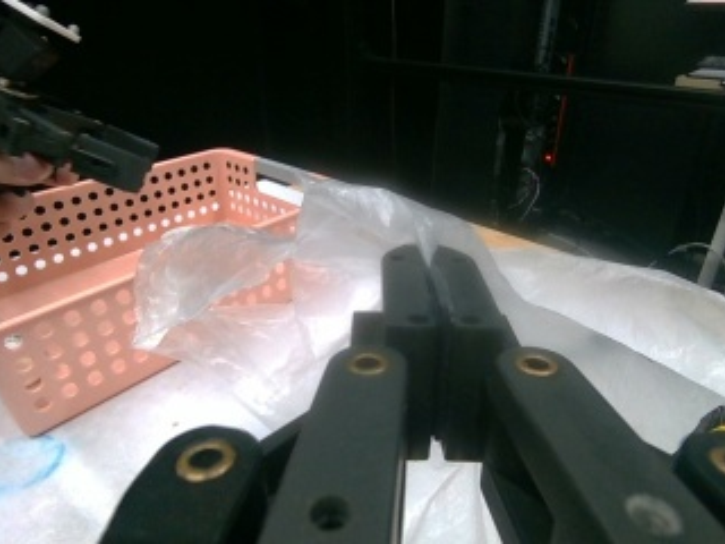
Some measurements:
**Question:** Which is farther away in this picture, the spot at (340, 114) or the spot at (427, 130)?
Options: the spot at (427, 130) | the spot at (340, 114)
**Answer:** the spot at (427, 130)

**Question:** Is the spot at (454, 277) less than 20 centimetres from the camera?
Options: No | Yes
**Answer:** Yes

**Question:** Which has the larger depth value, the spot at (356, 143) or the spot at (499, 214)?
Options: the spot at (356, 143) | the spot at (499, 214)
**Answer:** the spot at (499, 214)

